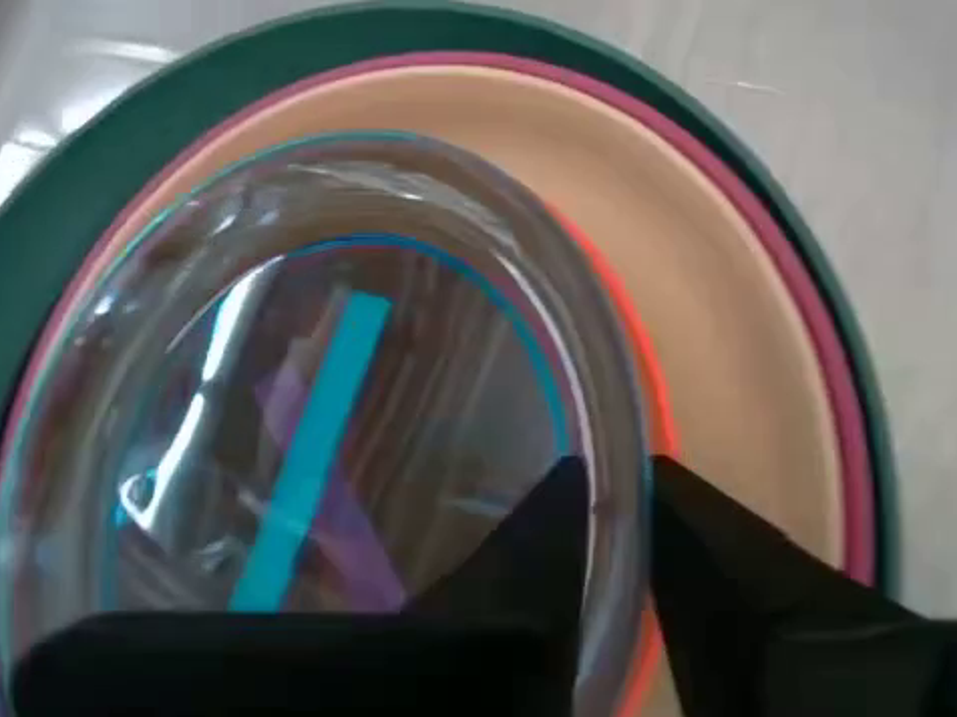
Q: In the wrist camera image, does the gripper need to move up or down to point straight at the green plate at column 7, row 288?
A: up
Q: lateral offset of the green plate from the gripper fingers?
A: left: 153 millimeters
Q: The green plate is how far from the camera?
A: 169 millimeters
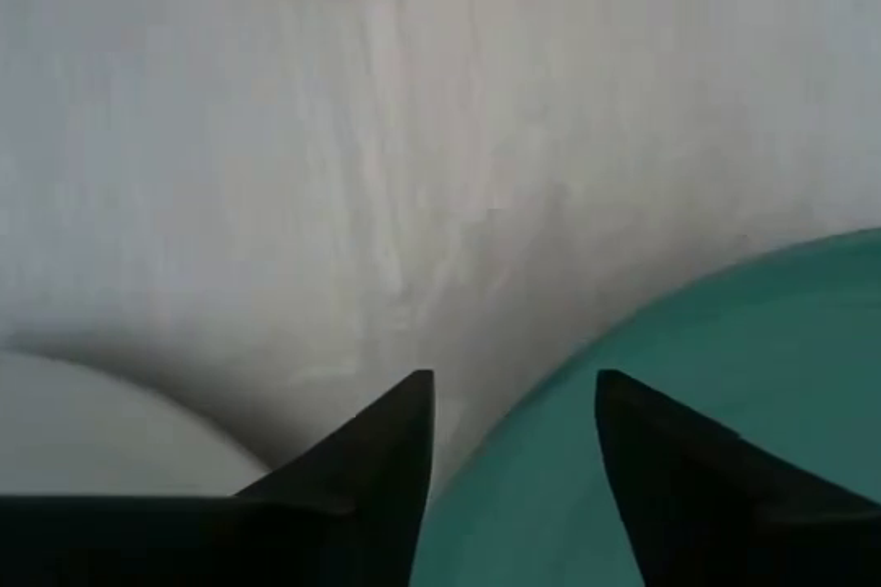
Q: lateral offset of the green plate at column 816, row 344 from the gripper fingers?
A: right: 83 millimeters
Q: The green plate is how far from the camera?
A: 139 millimeters
